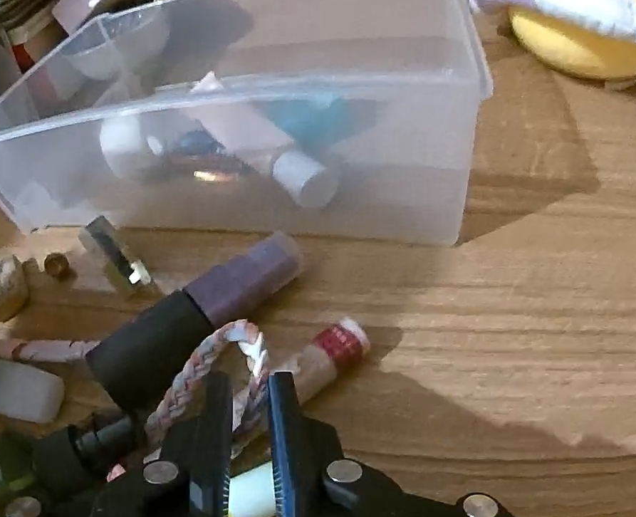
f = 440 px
> what depth is the spot at pixel <421, 399> at
In cm, please. Just the number.
13.8
> What depth does the camera see the spot at pixel <543, 79> at (cm)? Just the number.
25.1
> Along the viewing direction, how far away is the spot at pixel <325, 363> (cm)? Just the number.
13.6
